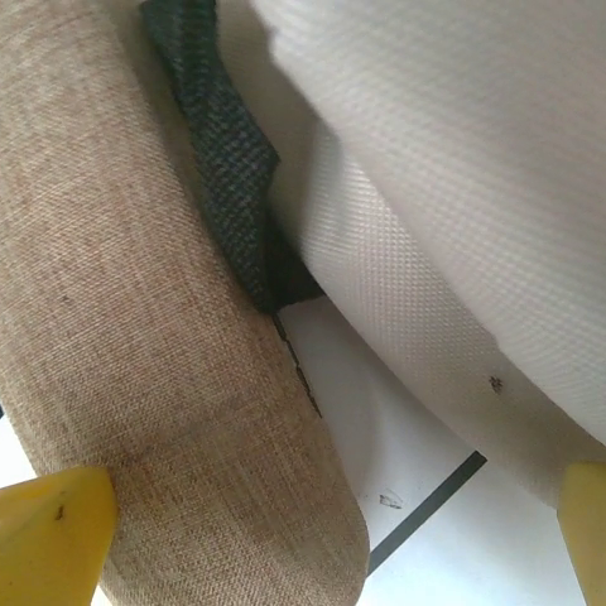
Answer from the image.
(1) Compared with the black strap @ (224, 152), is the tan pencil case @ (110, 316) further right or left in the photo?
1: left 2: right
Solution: 1
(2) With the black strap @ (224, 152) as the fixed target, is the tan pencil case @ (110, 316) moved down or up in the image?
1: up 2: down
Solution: 1
